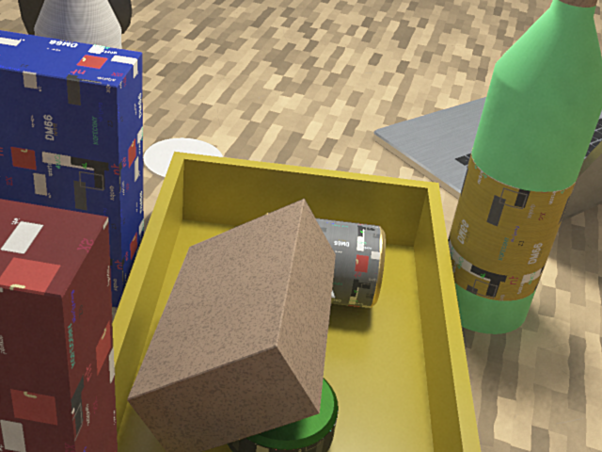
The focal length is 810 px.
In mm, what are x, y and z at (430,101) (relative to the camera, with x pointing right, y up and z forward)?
(176, 170, 1101)

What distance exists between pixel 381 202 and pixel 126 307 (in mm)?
297

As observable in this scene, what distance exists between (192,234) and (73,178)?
0.187 meters

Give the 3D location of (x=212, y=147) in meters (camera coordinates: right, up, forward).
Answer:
(-0.103, 0.091, 0.934)

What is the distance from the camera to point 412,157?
0.949 metres

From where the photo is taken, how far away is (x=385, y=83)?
1132 millimetres

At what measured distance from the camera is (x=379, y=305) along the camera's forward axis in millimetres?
742

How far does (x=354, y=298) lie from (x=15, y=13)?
2.549 ft

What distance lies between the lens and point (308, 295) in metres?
0.564

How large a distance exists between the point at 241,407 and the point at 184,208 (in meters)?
0.341

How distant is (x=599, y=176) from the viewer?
2.675 feet

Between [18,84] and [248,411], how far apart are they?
0.293 metres

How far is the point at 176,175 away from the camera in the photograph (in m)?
0.750

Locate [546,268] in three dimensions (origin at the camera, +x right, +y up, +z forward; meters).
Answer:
(0.249, -0.043, 0.821)

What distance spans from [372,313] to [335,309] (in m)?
0.034

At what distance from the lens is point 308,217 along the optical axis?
0.633 metres

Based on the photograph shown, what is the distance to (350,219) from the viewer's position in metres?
0.806

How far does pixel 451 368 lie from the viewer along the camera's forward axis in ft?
1.929
